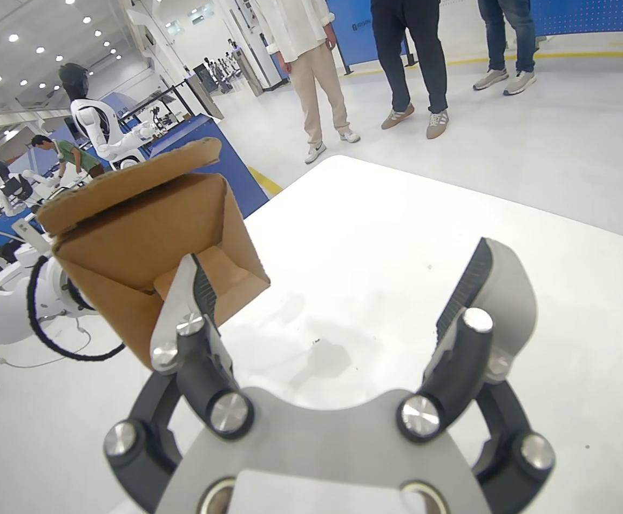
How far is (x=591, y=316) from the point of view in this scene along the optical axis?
0.885 feet

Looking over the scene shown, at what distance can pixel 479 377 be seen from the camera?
64 millimetres

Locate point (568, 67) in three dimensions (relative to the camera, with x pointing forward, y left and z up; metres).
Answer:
(1.678, -1.987, 1.447)

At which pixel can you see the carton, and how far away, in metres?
(142,229), 0.123 metres

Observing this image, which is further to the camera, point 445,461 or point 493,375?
point 493,375

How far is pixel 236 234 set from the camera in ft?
0.532

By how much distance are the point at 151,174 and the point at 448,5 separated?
3.673m

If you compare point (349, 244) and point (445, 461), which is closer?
point (445, 461)

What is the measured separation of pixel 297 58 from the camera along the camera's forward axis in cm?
185.4

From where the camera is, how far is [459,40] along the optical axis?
2482 millimetres

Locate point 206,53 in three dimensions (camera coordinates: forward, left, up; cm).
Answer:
(519.9, 228.7, 444.3)

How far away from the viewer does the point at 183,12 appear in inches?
187.60

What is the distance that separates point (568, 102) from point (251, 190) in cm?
212.0

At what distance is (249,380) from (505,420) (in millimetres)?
395

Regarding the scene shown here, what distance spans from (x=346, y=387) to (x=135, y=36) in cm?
761.0

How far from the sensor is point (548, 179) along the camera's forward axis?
117.7 centimetres

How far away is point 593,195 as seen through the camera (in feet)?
3.342

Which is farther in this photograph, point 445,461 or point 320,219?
point 320,219
